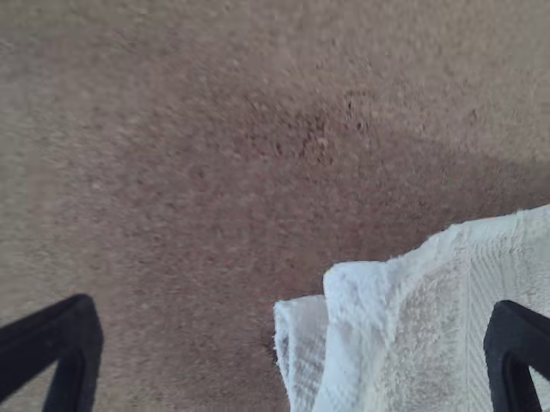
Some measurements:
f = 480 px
- does the camera sit more than 0.085 m from the spot at pixel (204, 316)
Answer in JSON.
- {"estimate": true}
- Say which is nearer to the lens: the spot at pixel (166, 175) or the spot at pixel (67, 376). Answer in JSON.
- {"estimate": "spot at pixel (67, 376)"}
- From the camera's point of view, which is nearer: the spot at pixel (113, 15) or the spot at pixel (113, 361)? Answer in JSON.
- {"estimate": "spot at pixel (113, 15)"}
- What's the depth of the spot at pixel (135, 235) in this frame (m)? Answer in JSON.
- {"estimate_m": 0.135}
- distance the spot at pixel (113, 361) and the spot at pixel (113, 15)
Measure in m. Answer in JSON.
- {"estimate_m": 0.111}
- camera to the spot at pixel (314, 136) distance pls
Measure in m. Answer in JSON.
- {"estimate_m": 0.142}
- Say how far the spot at pixel (67, 376) is from the spot at pixel (166, 175). Measure in m. Answer in JSON.
- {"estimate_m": 0.069}
